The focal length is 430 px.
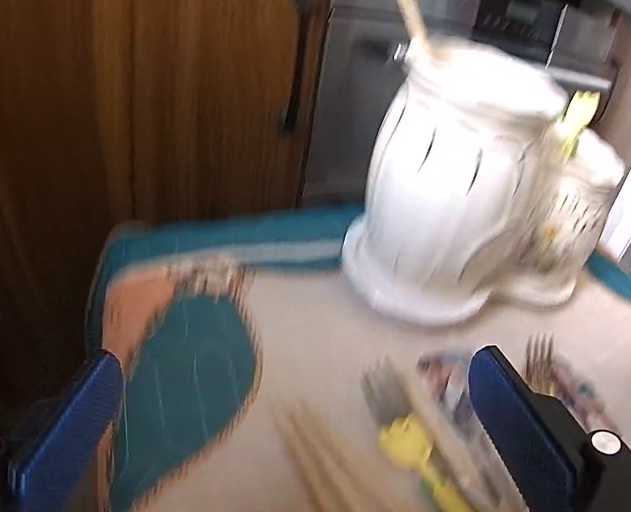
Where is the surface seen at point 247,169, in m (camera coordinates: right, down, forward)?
(-0.072, -0.093, 0.454)

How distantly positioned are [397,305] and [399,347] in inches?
1.04

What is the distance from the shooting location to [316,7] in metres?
0.362

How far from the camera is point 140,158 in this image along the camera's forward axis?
1.270 feet

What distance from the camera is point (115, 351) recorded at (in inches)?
8.61

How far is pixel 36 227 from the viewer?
376 millimetres

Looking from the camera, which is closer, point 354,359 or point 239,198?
point 354,359

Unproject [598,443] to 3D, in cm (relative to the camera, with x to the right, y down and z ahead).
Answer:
(5.4, 3.6, 6.4)

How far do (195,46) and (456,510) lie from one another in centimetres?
38.6

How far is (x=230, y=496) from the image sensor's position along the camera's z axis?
0.169m

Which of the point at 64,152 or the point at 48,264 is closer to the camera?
the point at 64,152

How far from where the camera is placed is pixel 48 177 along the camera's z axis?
1.149 ft

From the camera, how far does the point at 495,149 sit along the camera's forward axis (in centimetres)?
17.8

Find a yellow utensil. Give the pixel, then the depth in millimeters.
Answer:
(445,484), 181 millimeters

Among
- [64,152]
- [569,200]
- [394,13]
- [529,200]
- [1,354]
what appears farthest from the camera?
[1,354]

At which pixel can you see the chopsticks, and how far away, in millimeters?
(346,484), 184 millimeters

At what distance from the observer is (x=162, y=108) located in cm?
36.5

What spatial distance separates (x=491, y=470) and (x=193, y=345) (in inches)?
6.81
